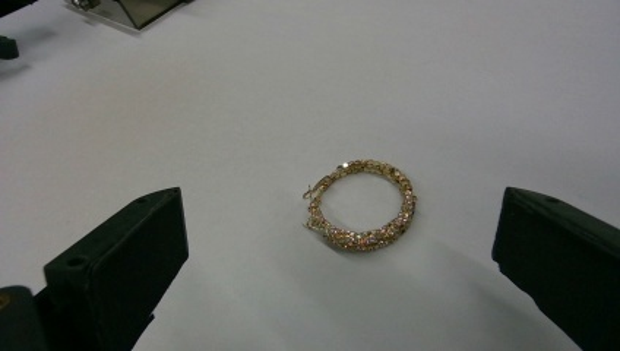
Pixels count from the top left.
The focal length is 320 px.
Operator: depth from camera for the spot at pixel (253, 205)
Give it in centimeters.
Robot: 15.3 cm.
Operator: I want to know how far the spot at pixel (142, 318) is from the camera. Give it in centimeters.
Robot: 6.9 cm.
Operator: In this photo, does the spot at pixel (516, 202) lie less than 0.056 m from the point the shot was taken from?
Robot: No.
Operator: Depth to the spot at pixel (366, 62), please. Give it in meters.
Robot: 0.204 m.
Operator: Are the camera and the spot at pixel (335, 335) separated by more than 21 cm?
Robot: No.
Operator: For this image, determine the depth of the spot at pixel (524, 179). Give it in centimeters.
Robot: 13.0 cm.
